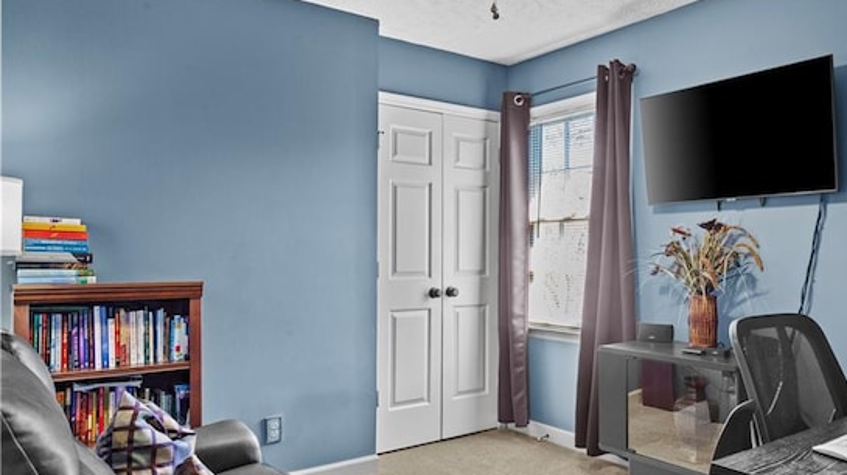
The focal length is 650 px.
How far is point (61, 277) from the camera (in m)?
2.59
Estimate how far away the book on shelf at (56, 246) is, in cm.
264.1
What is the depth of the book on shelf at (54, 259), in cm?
261.7
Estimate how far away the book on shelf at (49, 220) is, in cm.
269.7
